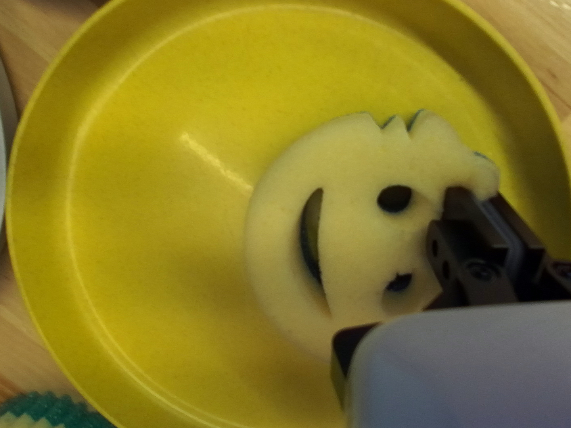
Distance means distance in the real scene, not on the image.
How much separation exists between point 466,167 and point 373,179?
0.03m

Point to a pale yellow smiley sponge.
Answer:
(355, 178)

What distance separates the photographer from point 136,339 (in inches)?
9.14

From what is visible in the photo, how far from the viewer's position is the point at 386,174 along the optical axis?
0.16 m

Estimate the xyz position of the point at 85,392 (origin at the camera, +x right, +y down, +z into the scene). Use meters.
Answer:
(-0.103, 0.092, 0.220)

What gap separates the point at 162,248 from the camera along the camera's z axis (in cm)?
21.6

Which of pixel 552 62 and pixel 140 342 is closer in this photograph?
pixel 552 62

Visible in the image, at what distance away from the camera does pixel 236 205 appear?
20.4cm

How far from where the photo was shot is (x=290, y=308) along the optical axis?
178 mm

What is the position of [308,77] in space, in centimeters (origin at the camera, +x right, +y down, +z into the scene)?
(1.0, -5.9, 18.3)

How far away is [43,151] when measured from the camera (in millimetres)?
199

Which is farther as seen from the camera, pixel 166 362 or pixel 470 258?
pixel 166 362

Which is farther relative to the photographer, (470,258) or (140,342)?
(140,342)

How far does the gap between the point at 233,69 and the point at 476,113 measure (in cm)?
10.6

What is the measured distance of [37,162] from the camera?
0.20 meters

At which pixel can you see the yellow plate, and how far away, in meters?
(166, 206), 0.210 meters

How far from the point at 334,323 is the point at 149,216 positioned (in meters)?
0.11

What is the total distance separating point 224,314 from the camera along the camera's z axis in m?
0.22

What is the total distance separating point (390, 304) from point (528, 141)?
0.282 feet
